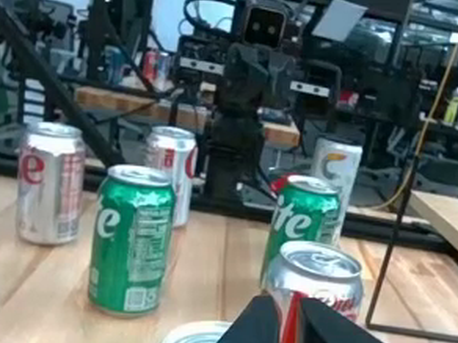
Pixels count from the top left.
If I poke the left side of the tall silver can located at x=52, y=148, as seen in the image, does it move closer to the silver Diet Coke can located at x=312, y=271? yes
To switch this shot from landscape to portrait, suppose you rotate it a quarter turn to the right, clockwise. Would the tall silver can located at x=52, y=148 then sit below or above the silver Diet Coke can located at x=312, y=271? above
